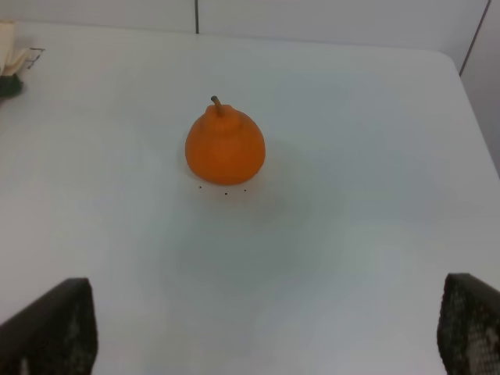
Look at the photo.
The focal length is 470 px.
Depth-wise, along the approach, the orange lies in front of the fingers by 33.9 cm.
The side of the gripper that the orange is on is the left.
